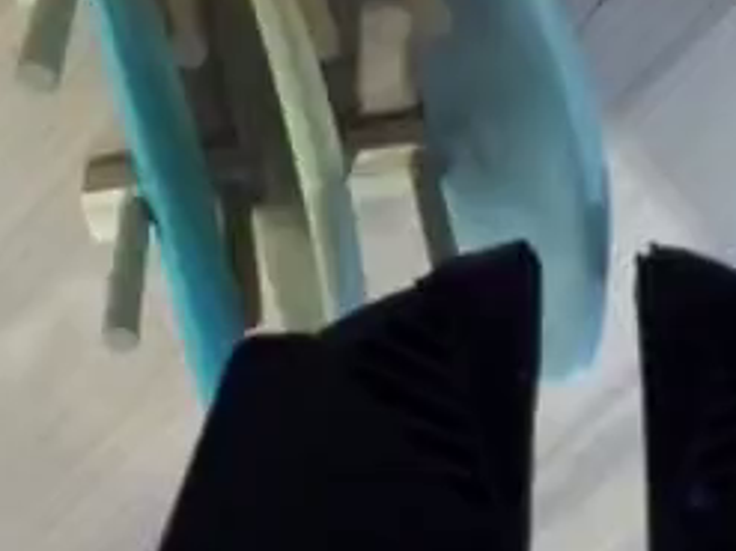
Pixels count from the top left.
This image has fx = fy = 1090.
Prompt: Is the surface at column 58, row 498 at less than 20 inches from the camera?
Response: Yes.

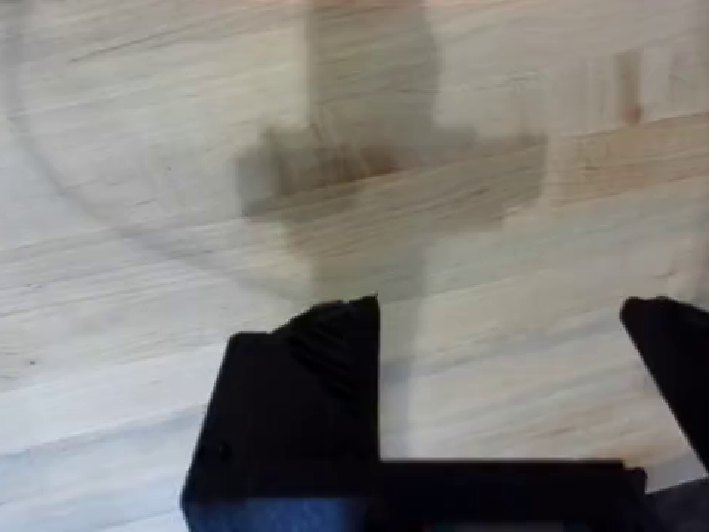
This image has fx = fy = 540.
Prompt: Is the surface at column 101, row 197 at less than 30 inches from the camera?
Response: Yes.

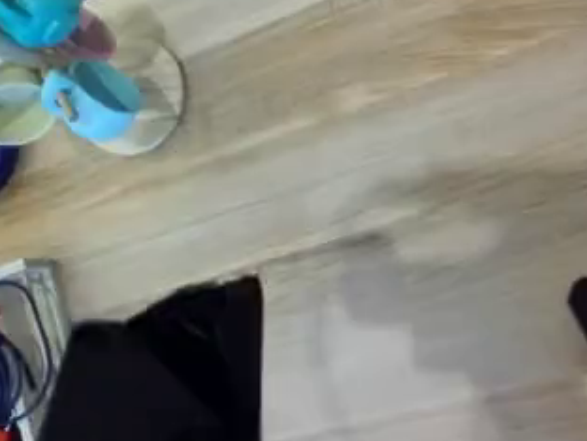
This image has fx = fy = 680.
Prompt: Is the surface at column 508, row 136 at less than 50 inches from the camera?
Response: Yes.

